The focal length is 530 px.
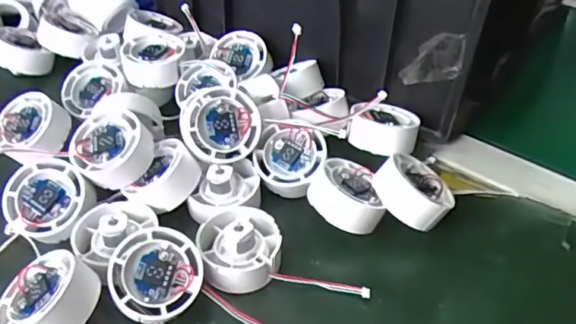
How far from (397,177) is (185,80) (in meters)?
0.205

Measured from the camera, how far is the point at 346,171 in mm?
382

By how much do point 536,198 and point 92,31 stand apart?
0.432 metres

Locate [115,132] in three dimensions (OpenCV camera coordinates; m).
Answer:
(-0.123, -0.021, 0.380)

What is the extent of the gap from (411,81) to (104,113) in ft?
0.771

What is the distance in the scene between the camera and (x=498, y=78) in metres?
0.500

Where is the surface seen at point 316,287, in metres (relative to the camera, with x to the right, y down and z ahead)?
(0.019, 0.082, 0.349)

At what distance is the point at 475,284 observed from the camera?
34.7 cm

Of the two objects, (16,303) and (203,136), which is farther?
(203,136)

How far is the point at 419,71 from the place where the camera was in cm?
41.1

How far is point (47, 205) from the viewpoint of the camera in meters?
0.367

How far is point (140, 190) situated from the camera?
373mm

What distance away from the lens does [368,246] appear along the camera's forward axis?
379 millimetres

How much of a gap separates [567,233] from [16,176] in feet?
1.250

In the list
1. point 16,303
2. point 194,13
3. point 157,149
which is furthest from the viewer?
point 194,13

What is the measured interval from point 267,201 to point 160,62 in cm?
14.9

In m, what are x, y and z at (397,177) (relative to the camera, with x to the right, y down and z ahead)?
(0.074, 0.011, 0.360)

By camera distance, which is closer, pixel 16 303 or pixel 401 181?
pixel 16 303

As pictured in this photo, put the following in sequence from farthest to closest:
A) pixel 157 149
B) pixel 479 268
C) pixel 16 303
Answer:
pixel 157 149 → pixel 479 268 → pixel 16 303

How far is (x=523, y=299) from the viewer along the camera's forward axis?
333 millimetres

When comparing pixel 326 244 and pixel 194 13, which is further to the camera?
pixel 194 13

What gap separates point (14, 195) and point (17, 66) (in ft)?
0.589

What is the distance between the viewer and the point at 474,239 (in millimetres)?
374
